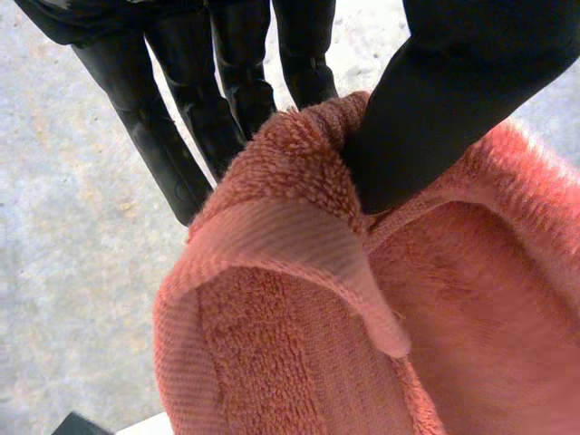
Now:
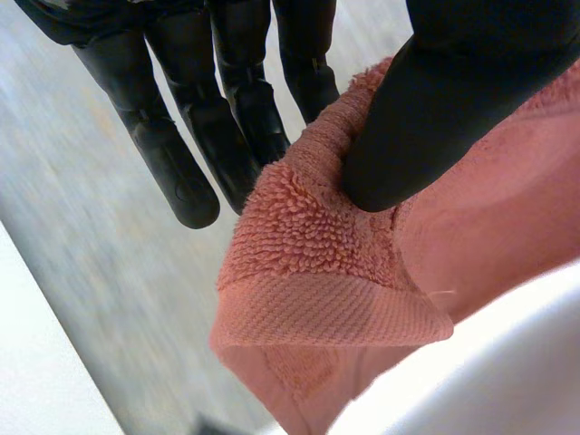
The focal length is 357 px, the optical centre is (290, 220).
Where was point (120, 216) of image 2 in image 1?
[38, 219]
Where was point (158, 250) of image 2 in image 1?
[67, 257]
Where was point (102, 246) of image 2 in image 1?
[12, 242]
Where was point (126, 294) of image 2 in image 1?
[24, 290]
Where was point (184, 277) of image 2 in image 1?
[86, 286]
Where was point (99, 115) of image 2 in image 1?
[41, 123]
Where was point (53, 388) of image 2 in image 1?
out of view
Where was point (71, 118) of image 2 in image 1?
[11, 118]
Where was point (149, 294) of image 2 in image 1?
[48, 294]
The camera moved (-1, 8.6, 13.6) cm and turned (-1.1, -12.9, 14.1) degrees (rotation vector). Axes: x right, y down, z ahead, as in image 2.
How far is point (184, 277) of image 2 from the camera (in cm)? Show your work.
In image 1: (86, 286)
Lens distortion: small
Corrected for the turn = (86, 286) rotated by (1.1, 12.9, -14.1) degrees = (200, 308)
Parallax in y = 308 - 277 = 31 px
Pixels from centre = 308 - 220 = 88 px
Depth = (focal length * move down - pixels from centre * move ahead) / parallax = (357 * 8.6 - 88 * 13.6) / 31 = (3070.2 - 1196.8) / 31 = 1873.4 / 31 = 60.4 cm
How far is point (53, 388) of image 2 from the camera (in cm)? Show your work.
In image 1: out of view, so can't triangulate
Depth by eye ≈ 53.5 cm
